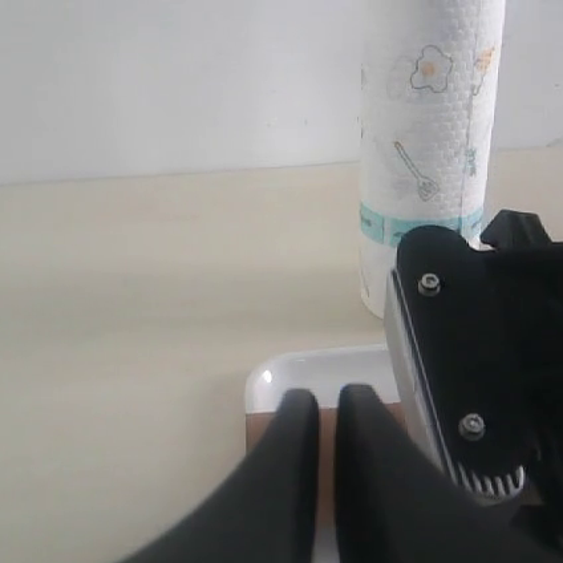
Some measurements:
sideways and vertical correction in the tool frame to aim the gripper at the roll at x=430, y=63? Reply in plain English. To center the roll at x=430, y=63 on the tool axis, the gripper moves 5.4 cm to the right and 6.2 cm up.
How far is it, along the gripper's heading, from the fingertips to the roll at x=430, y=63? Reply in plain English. Ignoring sideways offset, the roll at x=430, y=63 is ahead of the fingertips along the gripper's axis by 26.9 cm.
